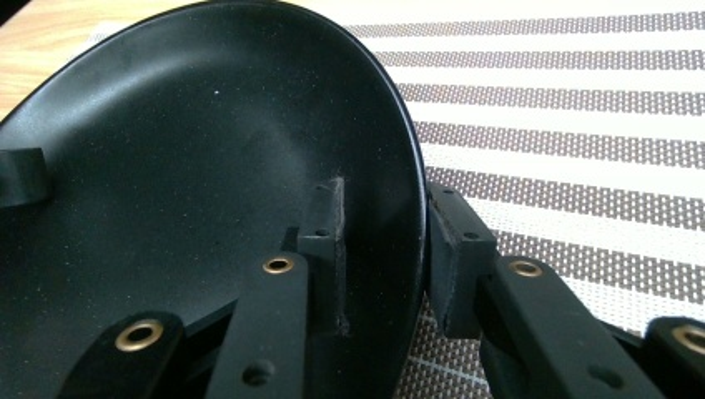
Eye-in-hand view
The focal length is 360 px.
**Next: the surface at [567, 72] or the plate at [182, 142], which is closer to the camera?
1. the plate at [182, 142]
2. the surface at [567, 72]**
2. the surface at [567, 72]

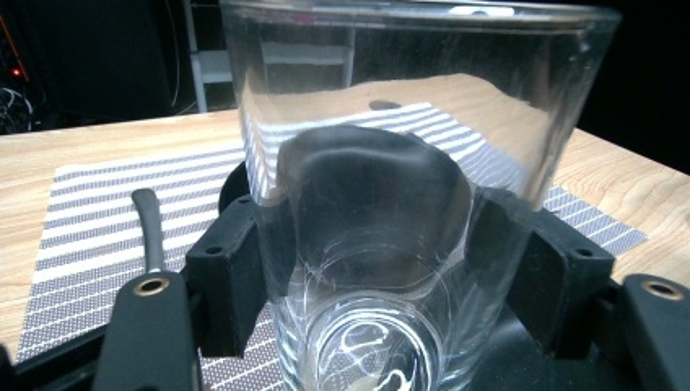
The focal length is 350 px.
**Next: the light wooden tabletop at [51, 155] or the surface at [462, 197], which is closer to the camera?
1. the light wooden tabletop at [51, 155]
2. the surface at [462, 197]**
2. the surface at [462, 197]

